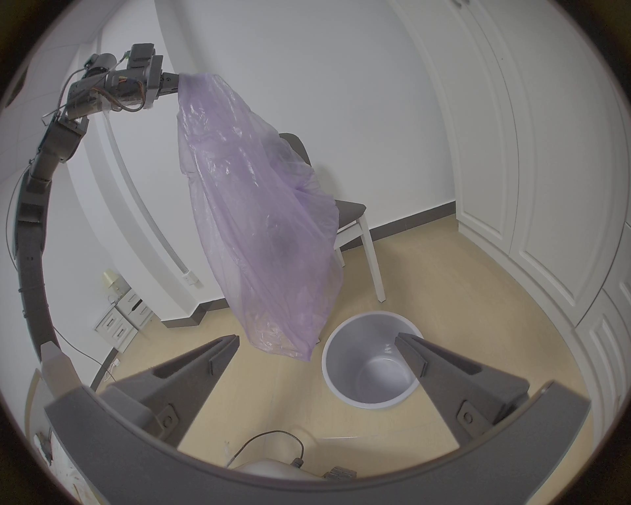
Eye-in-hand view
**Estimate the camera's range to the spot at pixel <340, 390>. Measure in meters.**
Approximately 0.301 meters.

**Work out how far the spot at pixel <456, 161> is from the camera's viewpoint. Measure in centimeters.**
Maybe 59.9 centimeters.

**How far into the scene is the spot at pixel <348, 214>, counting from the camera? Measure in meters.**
About 0.480 meters from the camera.

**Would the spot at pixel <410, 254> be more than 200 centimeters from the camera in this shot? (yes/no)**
No

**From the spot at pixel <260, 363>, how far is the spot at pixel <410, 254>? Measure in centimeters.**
That's roughly 93.5 centimeters.

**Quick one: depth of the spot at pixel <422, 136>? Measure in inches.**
Roughly 29.7 inches.

